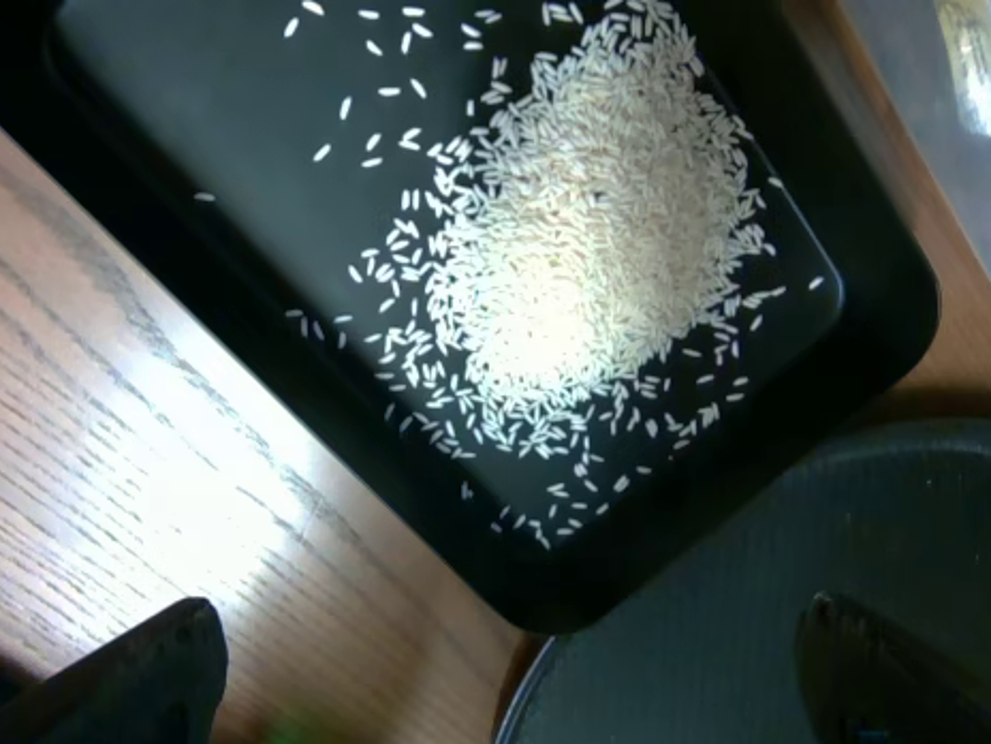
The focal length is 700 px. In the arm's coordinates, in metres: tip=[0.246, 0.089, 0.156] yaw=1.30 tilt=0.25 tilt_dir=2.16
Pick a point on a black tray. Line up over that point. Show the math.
Black tray: at (154, 97)
Where the gripper would land: (439, 357)
Gap right in the image ≈ -0.089 m
Gap up in the image ≈ 0.086 m
Image right, in the arm's axes = (cos(yaw), sin(yaw)) = (cos(1.30), sin(1.30)) = (0.267, 0.964)
Image up, in the arm's axes = (-sin(yaw), cos(yaw)) = (-0.964, 0.267)
Move = gap right · image right + gap up · image up = -0.089 · (0.267, 0.964) + 0.086 · (-0.964, 0.267) = (-0.107, -0.063) m
Target = tip + move = (0.246, 0.089) + (-0.107, -0.063) = (0.139, 0.026) m
Length of the move = √((-0.107)² + (-0.063)²) = 0.124 m
Already lined up (within 0.02 m)? 0.124 ≥ 0.02, so no
